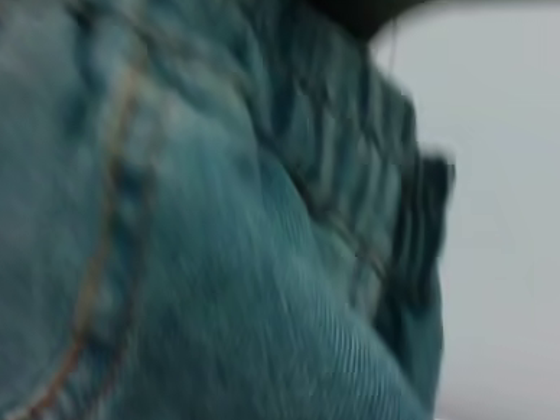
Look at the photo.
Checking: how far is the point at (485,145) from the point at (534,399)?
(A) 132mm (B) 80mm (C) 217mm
C
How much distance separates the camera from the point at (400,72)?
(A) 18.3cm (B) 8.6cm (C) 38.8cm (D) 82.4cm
D
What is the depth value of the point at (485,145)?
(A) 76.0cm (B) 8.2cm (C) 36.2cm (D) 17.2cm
A
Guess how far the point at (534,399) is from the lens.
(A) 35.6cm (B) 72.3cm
B
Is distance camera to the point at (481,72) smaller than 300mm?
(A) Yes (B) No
B
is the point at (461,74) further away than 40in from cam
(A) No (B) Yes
A
